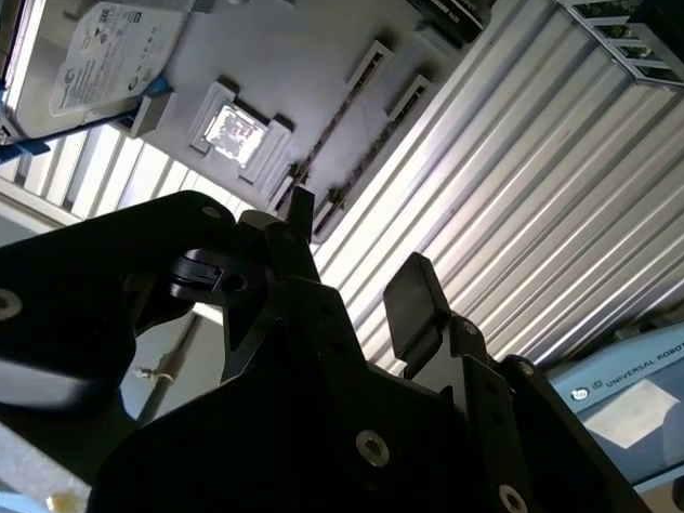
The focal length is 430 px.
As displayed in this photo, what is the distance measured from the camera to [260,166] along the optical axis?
0.327 m

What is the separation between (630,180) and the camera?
34.2 centimetres

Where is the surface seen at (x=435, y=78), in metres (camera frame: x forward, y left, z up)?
(0.303, -0.066, 0.127)

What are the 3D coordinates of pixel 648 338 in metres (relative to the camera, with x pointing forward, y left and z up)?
(0.373, -0.271, -0.072)

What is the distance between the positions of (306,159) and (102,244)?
254mm

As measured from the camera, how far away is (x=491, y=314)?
0.409 meters

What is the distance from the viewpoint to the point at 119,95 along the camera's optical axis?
10.18 inches

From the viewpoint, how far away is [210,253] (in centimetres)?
10.4

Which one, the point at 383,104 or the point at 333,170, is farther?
the point at 333,170

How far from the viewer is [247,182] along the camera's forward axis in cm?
33.5

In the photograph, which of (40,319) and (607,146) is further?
(607,146)

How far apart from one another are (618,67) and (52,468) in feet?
1.239

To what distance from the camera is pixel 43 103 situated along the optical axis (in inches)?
7.70

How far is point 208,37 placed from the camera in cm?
29.3

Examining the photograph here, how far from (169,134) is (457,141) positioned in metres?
0.221

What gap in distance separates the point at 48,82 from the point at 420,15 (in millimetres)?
222

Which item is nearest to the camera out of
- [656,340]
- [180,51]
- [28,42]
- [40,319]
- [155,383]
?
[40,319]

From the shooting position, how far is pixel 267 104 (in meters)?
0.312

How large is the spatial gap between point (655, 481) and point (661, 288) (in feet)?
0.776

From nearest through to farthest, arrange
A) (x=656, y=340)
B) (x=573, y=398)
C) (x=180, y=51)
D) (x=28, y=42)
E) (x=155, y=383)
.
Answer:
(x=28, y=42) < (x=180, y=51) < (x=656, y=340) < (x=573, y=398) < (x=155, y=383)

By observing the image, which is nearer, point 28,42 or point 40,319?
point 40,319

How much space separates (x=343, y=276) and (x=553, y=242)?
0.611ft

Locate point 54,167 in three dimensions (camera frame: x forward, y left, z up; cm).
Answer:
(34.8, 23.6, 7.3)
